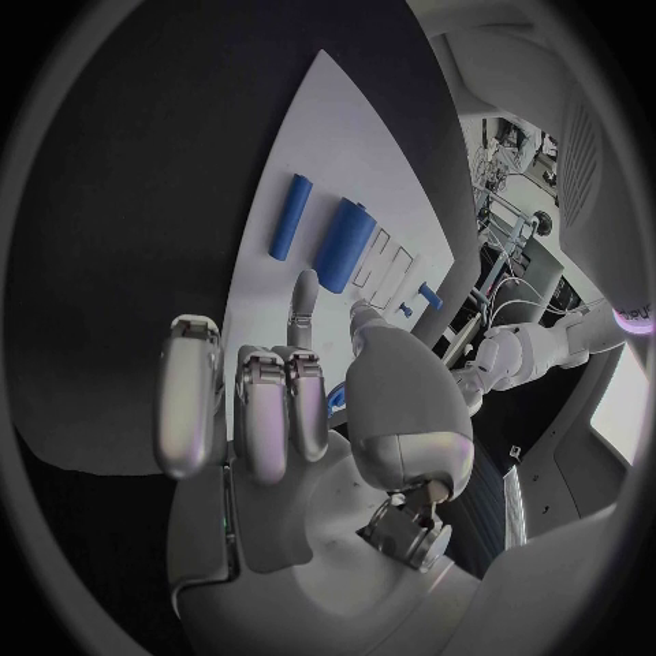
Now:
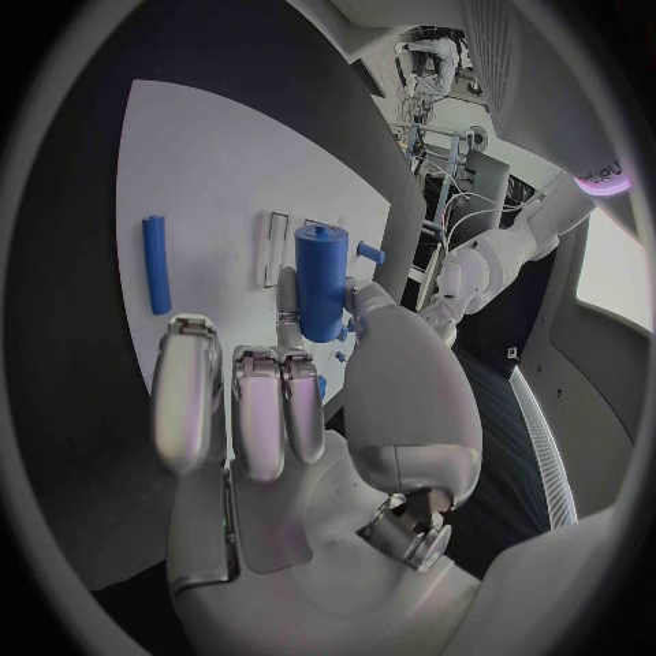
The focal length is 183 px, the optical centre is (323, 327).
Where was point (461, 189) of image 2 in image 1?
[513, 271]
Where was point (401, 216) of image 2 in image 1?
[458, 274]
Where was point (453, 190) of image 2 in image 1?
[505, 269]
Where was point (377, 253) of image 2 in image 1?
[435, 298]
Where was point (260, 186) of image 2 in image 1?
[377, 200]
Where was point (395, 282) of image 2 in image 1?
[432, 331]
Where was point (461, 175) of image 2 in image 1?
[517, 257]
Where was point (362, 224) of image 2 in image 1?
[431, 268]
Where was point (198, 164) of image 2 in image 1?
[344, 156]
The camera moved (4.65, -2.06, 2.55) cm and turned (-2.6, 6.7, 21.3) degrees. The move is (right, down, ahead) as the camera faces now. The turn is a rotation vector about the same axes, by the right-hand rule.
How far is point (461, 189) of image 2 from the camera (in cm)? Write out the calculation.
Same point in image 1: (513, 271)
Lens distortion: too large to triangulate
Depth by eye ~ 101.6 cm
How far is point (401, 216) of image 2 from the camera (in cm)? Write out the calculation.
Same point in image 1: (458, 274)
Lens distortion: too large to triangulate
Depth by eye ~ 39.3 cm
